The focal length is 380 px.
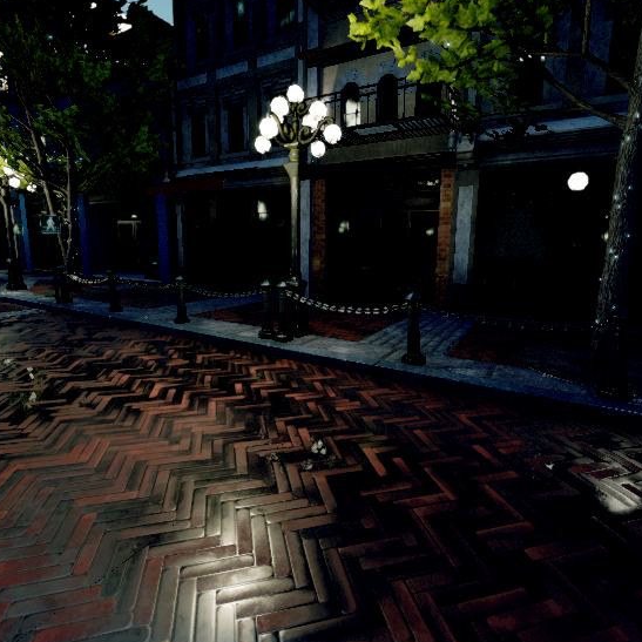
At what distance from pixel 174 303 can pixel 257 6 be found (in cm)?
860

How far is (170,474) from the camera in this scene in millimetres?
2669

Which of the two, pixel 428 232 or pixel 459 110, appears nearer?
pixel 459 110

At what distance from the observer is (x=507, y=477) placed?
8.67ft

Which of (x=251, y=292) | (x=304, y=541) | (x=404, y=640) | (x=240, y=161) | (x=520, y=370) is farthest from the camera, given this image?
(x=240, y=161)

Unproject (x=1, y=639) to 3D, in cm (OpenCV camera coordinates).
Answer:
(-129, 128, 160)

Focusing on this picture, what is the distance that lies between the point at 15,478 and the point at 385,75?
981 centimetres

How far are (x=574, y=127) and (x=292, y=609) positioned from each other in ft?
26.8

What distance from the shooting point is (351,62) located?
8.94m

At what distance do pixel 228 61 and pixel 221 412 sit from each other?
11.0 m

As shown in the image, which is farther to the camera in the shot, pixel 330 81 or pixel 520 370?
pixel 330 81

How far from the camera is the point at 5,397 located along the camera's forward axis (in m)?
3.93

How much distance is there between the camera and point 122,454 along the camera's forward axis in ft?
9.53

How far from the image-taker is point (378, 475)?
2.66m

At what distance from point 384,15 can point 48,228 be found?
8022 millimetres

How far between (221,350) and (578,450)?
175 inches

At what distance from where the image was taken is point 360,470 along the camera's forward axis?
2.72 meters

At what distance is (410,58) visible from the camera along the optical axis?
4370 millimetres

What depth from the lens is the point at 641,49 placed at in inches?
148

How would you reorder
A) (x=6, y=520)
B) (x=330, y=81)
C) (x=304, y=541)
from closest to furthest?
1. (x=304, y=541)
2. (x=6, y=520)
3. (x=330, y=81)

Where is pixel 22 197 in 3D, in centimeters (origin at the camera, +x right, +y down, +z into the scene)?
(-1383, -575, 1742)

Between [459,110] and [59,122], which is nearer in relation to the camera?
[459,110]

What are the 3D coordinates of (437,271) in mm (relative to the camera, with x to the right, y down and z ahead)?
(2643, -1133, 8439)
